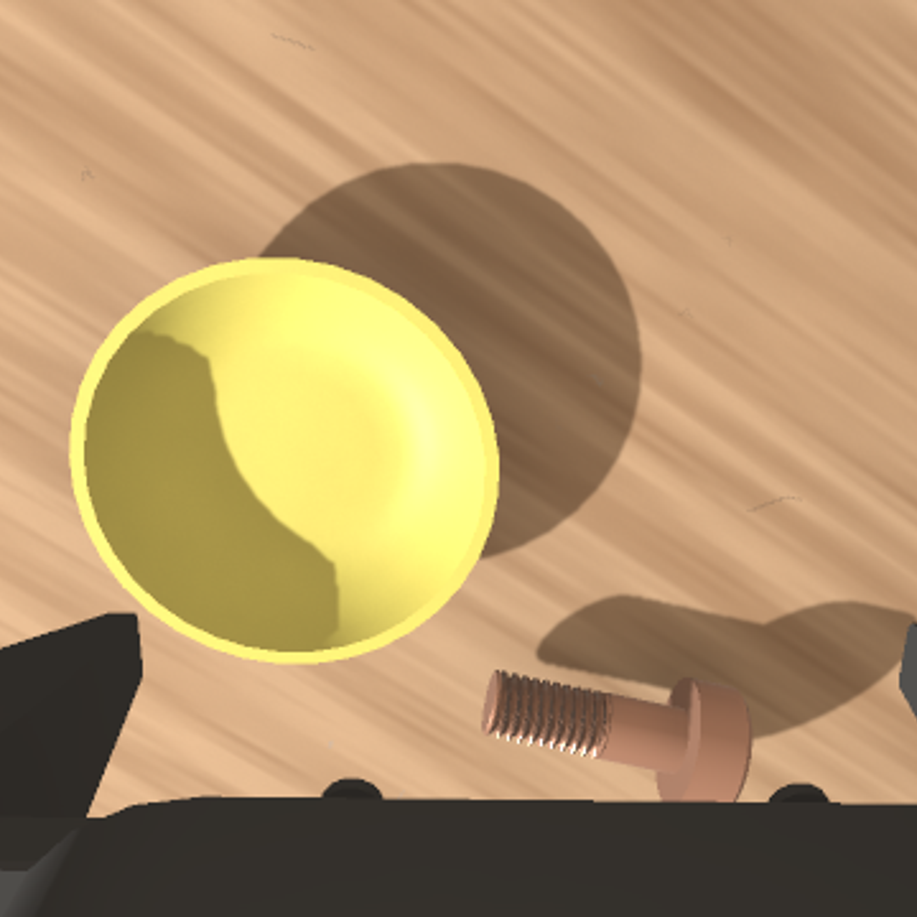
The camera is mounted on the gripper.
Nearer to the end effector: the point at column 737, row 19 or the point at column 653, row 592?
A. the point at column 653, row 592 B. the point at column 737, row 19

A.

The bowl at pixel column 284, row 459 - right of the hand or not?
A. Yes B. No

B.

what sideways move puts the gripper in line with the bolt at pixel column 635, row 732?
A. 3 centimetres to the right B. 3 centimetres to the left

A.

